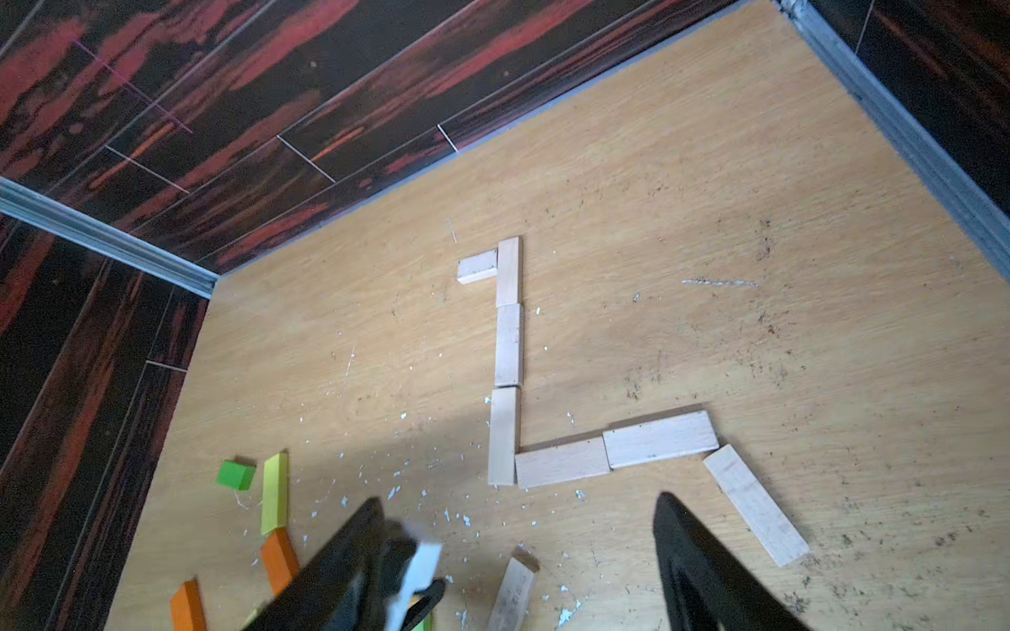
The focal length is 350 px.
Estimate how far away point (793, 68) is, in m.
0.39
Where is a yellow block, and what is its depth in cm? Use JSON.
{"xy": [275, 467], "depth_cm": 48.6}
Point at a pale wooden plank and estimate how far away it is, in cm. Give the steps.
Pixel: (675, 437)
Opposite edges: (606, 450), (713, 429)
Apparent size = √((713 - 606)² + (450 - 429)²) = 109 px
Physical size ≈ 8.7 cm
Depth = focal length · physical size / apparent size = 350 · 8.7 / 109 = 27.9 cm
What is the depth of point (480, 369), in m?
0.42
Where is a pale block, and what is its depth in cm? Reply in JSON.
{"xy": [752, 500], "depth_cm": 26.2}
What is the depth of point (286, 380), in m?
0.56
